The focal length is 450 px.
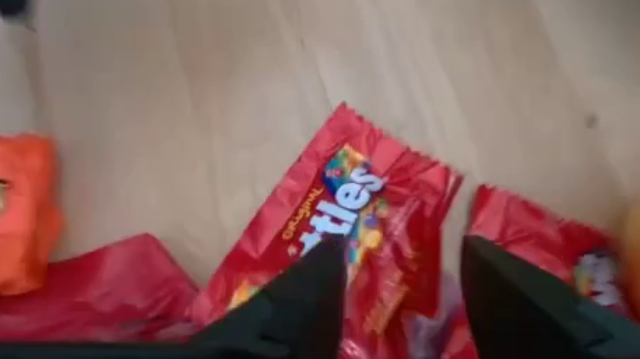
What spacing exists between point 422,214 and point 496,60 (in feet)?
0.24

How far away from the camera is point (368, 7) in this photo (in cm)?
17.5

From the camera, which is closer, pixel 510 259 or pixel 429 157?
pixel 510 259

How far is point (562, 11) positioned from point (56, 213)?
0.20 metres

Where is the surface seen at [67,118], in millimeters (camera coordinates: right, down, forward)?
(-86, -21, 163)

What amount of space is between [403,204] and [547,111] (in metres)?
0.07

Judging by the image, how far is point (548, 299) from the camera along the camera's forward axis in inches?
2.72

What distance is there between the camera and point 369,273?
0.442ft

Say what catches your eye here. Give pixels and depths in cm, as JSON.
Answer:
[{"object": "red packet", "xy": [331, 225], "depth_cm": 14.2}]

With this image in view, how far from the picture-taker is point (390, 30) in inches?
6.80

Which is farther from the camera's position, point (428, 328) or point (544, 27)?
point (544, 27)

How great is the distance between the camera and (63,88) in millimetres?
166

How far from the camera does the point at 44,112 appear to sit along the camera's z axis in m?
0.16

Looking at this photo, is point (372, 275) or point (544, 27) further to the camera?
point (544, 27)

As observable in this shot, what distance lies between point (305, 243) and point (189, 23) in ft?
0.31

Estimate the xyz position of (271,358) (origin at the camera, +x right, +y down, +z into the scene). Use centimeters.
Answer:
(-0.5, 1.9, 4.8)

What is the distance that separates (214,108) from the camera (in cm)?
16.4

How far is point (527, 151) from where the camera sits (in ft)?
0.53
